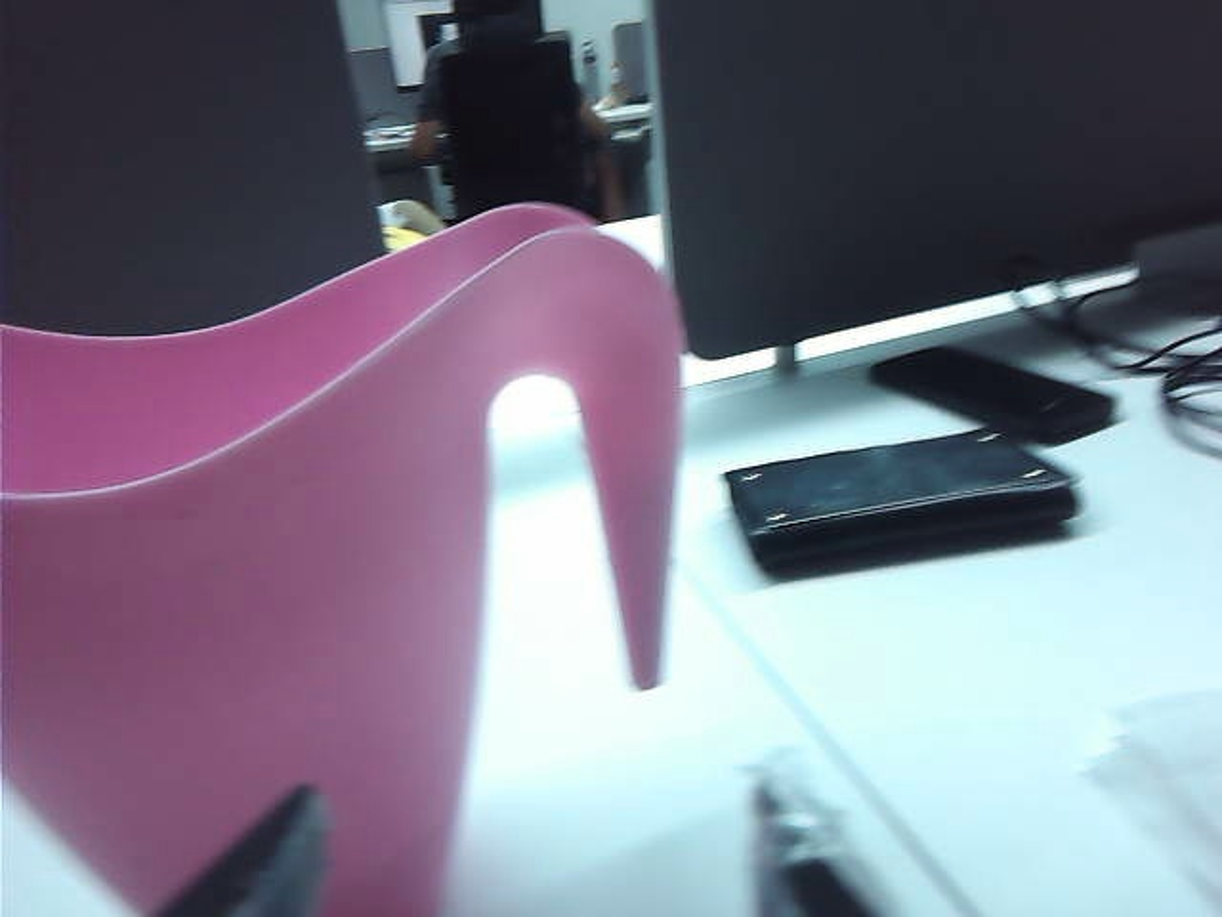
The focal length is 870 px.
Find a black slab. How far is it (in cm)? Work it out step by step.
Position in the image: (993, 392)
Opposite edges: (885, 359), (1099, 429)
Span in the image = √((1099 - 885)² + (429 - 359)²) = 225 px
Actual span ≈ 16.6 cm
Distance from the camera = focal length × actual span / span in the image = 870 × 16.6 / 225 = 64.2 cm
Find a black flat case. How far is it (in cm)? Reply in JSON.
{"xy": [898, 497], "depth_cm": 45.2}
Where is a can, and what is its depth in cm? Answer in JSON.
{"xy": [231, 575], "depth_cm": 18.3}
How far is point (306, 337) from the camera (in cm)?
27.6
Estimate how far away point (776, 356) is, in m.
0.719
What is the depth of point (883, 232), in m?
0.689
